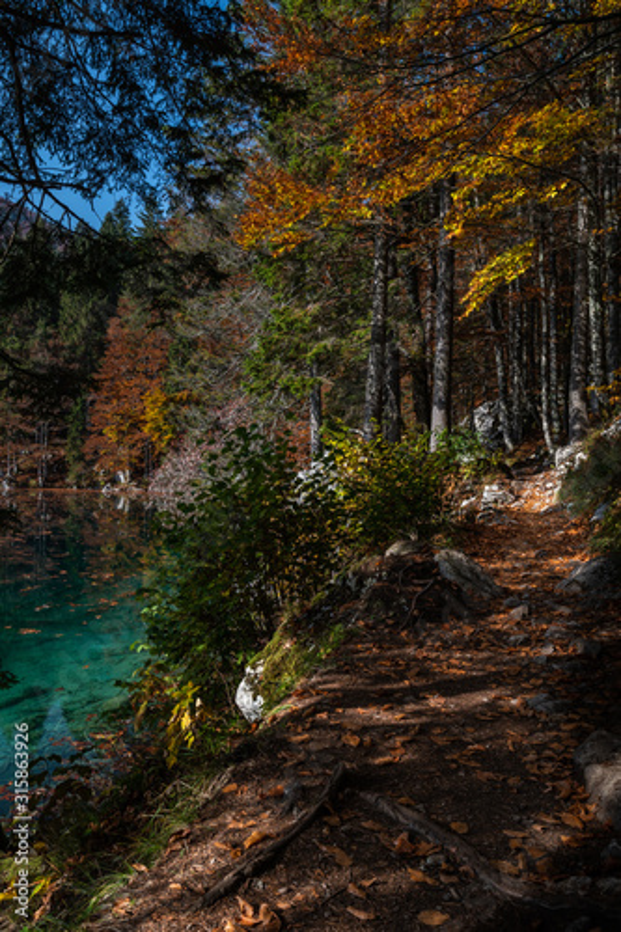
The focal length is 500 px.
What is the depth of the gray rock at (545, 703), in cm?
288.3
